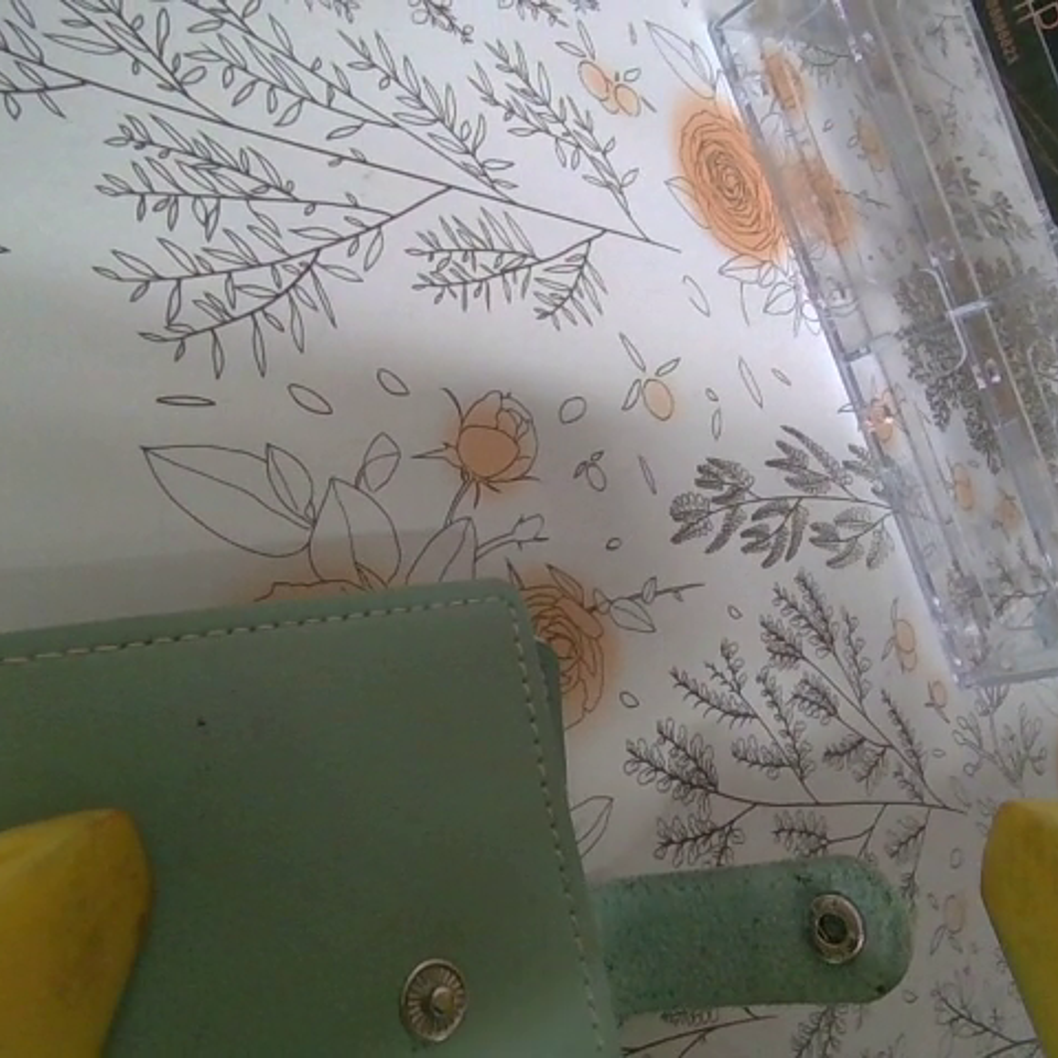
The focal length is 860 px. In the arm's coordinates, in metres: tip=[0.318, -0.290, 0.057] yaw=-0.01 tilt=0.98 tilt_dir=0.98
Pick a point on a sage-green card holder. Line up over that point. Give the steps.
Sage-green card holder: pixel (278, 818)
Going straight down, the gripper lands at: (457, 840)
Offset right in the image ≈ -0.022 m
Offset up in the image ≈ 0.003 m
Image right, in the arm's axes = (cos(yaw), sin(yaw)) = (cos(-0.01), sin(-0.01)) = (1.000, -0.010)
Image up, in the arm's axes = (-sin(yaw), cos(yaw)) = (0.010, 1.000)
Move = offset right × image right + offset up × image up = -0.022 × (1.000, -0.010) + 0.003 × (0.010, 1.000) = (-0.022, 0.003) m
Goal = tip + move = (0.318, -0.290) + (-0.022, 0.003) = (0.296, -0.287) m
Distance to move = √((-0.022)² + 0.003²) = 0.022 m
Lined up before the move (within 0.02 m)? 0.022 ≥ 0.02, so no
